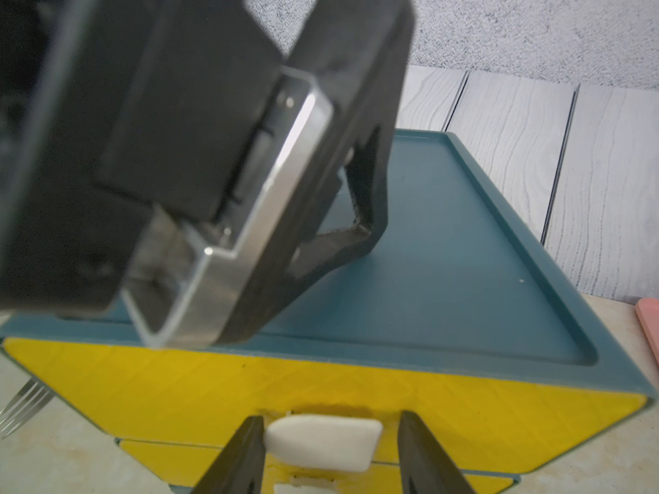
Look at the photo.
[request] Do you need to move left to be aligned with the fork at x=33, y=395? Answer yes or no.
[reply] Yes
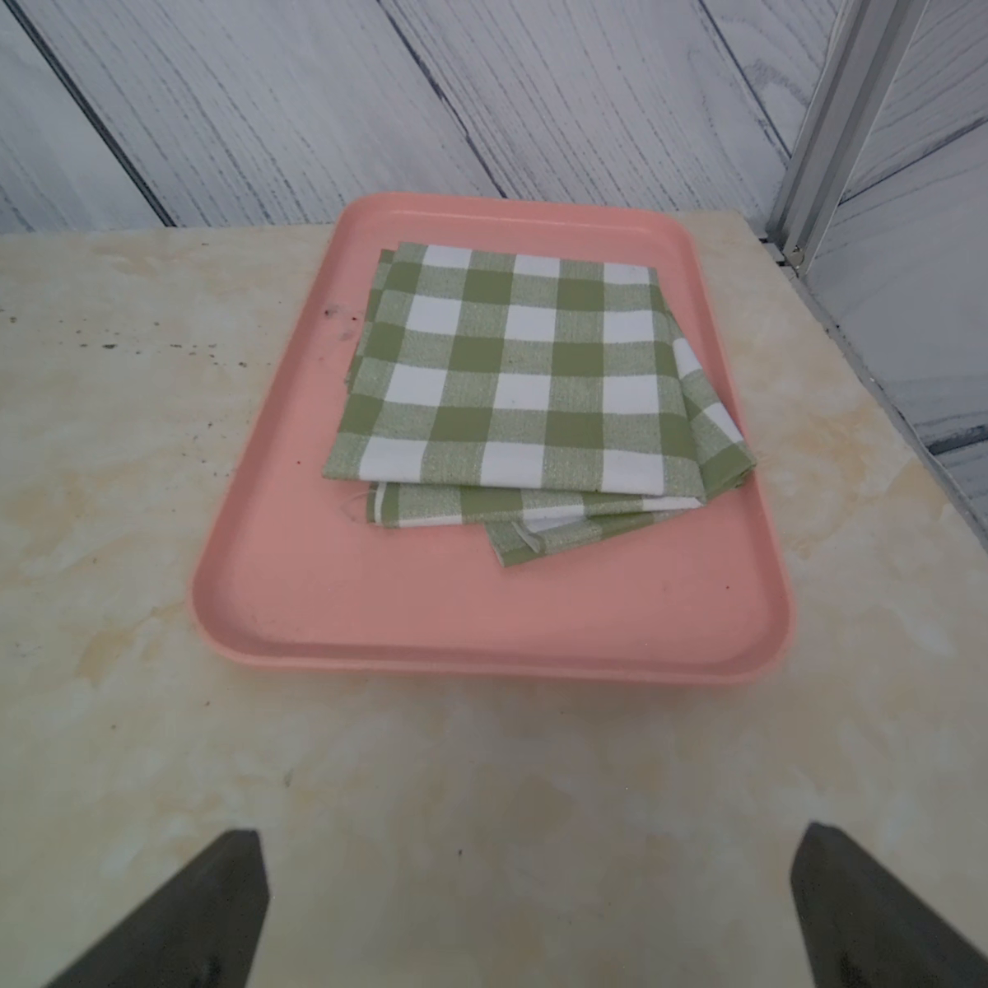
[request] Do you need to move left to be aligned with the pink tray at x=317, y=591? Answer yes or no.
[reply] Yes
